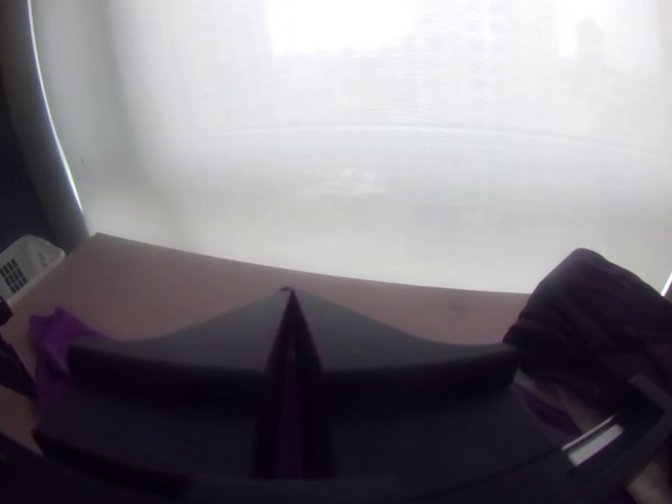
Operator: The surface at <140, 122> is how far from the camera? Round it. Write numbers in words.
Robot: Sixty-two centimetres
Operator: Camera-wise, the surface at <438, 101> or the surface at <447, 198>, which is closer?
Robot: The surface at <438, 101>
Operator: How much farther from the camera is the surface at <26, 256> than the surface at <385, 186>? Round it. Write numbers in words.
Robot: Sixteen centimetres
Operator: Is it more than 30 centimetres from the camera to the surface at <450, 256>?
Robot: Yes
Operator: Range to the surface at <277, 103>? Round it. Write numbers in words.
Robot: Fifty-two centimetres
